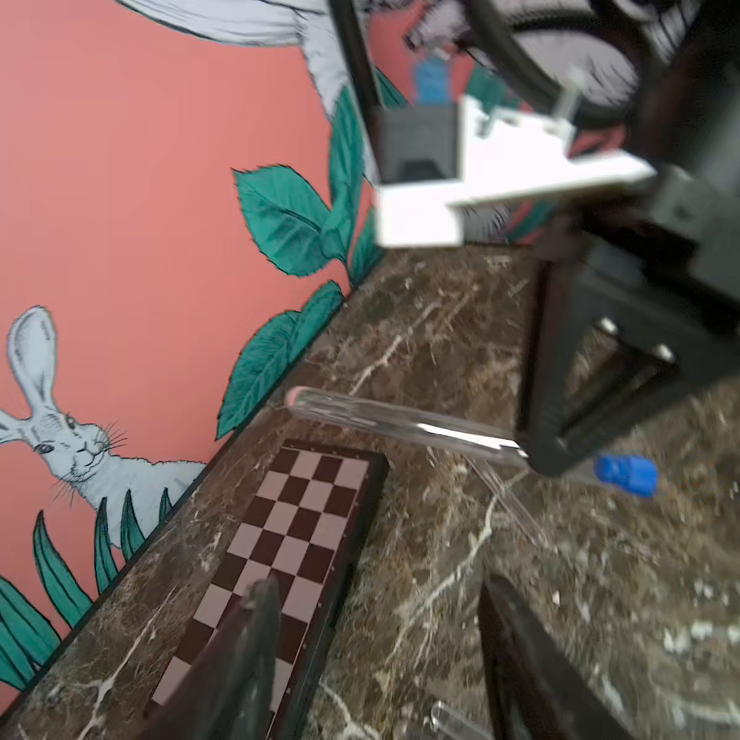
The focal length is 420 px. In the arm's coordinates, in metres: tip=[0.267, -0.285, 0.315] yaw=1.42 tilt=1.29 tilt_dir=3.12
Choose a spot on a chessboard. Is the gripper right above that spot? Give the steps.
Chessboard: pixel (296, 543)
Going straight down, the gripper lands at: (554, 739)
Gap right in the image ≈ -0.214 m
Gap up in the image ≈ 0.155 m
Image right, in the arm's axes = (cos(yaw), sin(yaw)) = (cos(1.42), sin(1.42)) = (0.150, 0.989)
Image up, in the arm's axes = (-sin(yaw), cos(yaw)) = (-0.989, 0.150)
Move = gap right × image right + gap up × image up = -0.214 × (0.150, 0.989) + 0.155 × (-0.989, 0.150) = (-0.185, -0.188) m
Target = tip + move = (0.267, -0.285) + (-0.185, -0.188) = (0.082, -0.473) m
Length of the move = √((-0.185)² + (-0.188)²) = 0.264 m
Lined up (within 0.02 m)? 0.264 ≥ 0.02, so no
